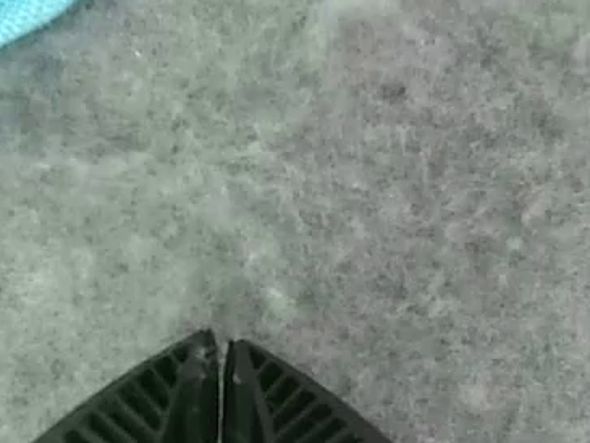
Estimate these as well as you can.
Input: What's the depth to pixel 547,280? Answer in a sentence.
Output: From the lens, pixel 547,280 is about 14.4cm away.
Input: ok so pixel 335,413 and pixel 282,151, which one is further away from the camera in this shot
Answer in a sentence.
Output: Measured from the camera, the farther of pixel 335,413 and pixel 282,151 is pixel 282,151.
Input: Checking: how far is pixel 122,117 from my camera right now? Answer in a sentence.
Output: From where the picture was taken, pixel 122,117 is about 13.5cm away.
Input: Give the depth of pixel 235,25 relative to the camera. Answer in a sentence.
Output: The range from the camera to pixel 235,25 is 14.0cm.
